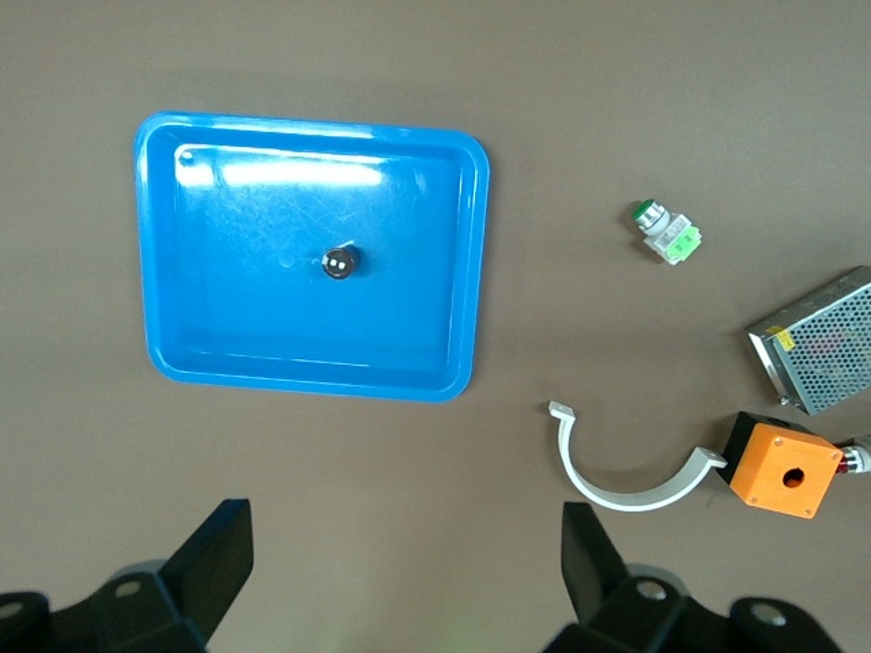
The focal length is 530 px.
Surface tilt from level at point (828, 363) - 1 degree
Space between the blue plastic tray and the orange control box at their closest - 11in
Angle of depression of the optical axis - 76 degrees
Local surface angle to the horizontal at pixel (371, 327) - 0 degrees
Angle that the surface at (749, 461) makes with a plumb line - 5 degrees
